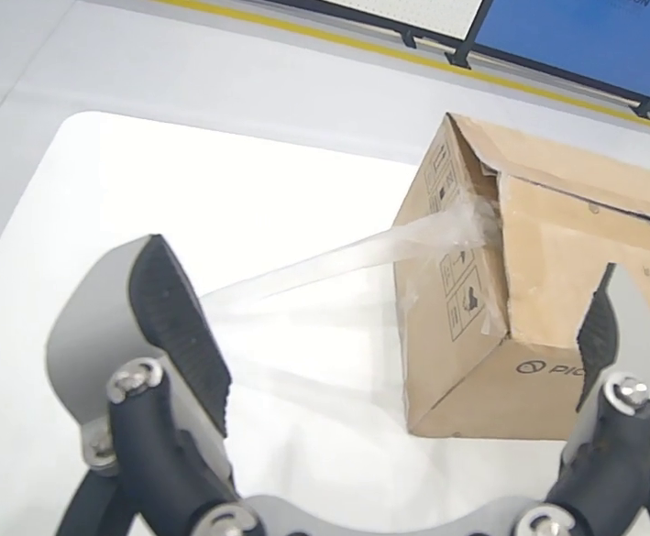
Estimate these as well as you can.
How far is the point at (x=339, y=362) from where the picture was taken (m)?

0.391 metres

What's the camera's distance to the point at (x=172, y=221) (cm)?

44.6 centimetres

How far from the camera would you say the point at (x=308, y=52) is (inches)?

79.5 inches

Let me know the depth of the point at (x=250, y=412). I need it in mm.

350 millimetres

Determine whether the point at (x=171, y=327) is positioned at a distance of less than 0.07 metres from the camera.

No

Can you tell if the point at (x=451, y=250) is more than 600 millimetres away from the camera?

No

